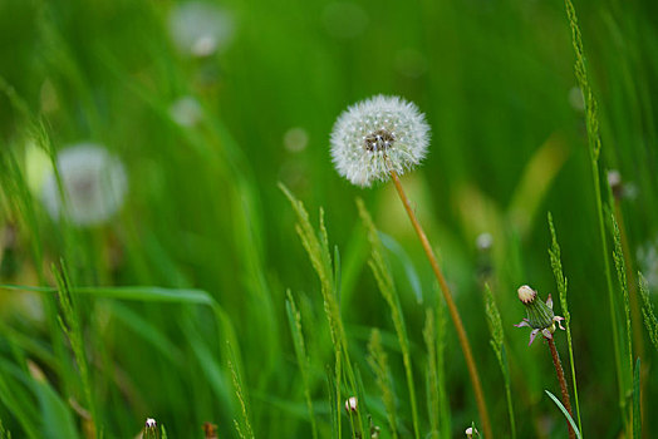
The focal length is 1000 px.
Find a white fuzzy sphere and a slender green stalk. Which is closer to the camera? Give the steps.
White fuzzy sphere: at (378, 139), depth ≈ 45.3 cm
Slender green stalk: at (624, 291), depth ≈ 40.2 cm
Depths: 40.2 < 45.3
Closer to the camera: slender green stalk
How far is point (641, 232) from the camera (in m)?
0.599
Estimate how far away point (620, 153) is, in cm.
60.7
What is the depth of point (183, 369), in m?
0.617
